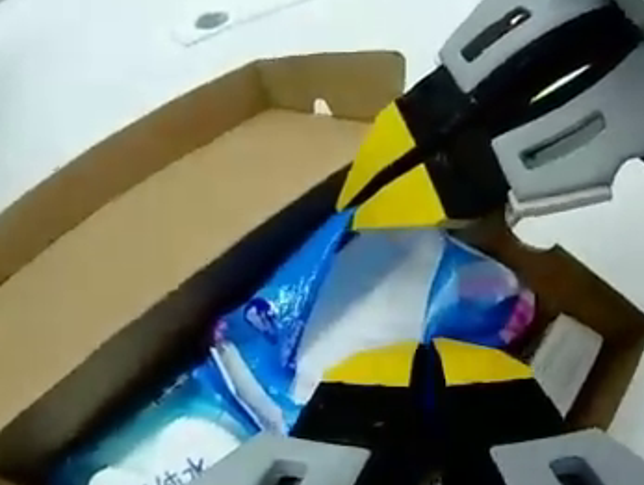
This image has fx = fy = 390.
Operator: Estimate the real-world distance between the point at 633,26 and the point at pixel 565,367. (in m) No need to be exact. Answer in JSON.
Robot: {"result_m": 0.14}
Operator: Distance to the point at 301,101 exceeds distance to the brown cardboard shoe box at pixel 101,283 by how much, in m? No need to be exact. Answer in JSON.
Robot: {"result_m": 0.08}
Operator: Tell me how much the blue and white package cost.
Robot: The photo can't tell me what the package cost.
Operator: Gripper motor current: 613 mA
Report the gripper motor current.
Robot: The gripper motor current is 613 mA.
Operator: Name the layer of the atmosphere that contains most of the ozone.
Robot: The stratosphere
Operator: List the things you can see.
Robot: Open cardboard box, blue and white plastic packages, yellow-tipped black and grey grippers, white surface
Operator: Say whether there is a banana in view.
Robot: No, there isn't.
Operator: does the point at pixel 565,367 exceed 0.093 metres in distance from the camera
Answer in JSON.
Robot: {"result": true}
